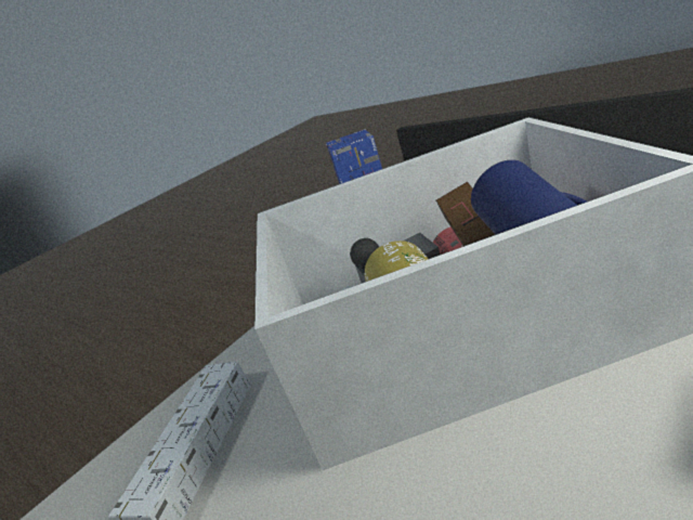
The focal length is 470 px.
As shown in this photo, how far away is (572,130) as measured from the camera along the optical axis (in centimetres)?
55.4

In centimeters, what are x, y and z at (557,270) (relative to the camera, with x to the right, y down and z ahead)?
(17.9, 0.9, 39.9)

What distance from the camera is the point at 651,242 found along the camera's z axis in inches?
15.88

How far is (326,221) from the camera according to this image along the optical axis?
0.653 meters

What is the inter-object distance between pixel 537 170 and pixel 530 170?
20.7 centimetres

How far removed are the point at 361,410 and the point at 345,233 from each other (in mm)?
297

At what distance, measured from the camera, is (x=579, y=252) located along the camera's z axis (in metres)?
0.395

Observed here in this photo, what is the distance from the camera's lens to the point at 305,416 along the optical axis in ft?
1.366

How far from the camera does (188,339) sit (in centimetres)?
202.7

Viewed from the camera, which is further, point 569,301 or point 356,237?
point 356,237

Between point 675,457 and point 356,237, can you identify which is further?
point 356,237

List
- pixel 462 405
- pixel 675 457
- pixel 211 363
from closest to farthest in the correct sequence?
pixel 675 457 → pixel 462 405 → pixel 211 363

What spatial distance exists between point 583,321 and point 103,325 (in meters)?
2.513

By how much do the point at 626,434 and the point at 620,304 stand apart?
0.369ft

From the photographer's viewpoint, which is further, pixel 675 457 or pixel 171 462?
pixel 171 462

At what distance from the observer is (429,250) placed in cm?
59.4

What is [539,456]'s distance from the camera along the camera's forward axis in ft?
1.283

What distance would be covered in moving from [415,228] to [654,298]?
321 mm

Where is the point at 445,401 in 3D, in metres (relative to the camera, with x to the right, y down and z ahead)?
(0.092, 0.132, 0.437)

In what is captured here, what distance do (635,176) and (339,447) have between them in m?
0.394

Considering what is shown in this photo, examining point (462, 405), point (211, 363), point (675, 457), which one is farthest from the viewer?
point (211, 363)

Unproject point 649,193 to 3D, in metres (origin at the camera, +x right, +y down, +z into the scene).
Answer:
(0.248, -0.055, 0.383)

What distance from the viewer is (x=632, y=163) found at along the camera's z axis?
464 millimetres
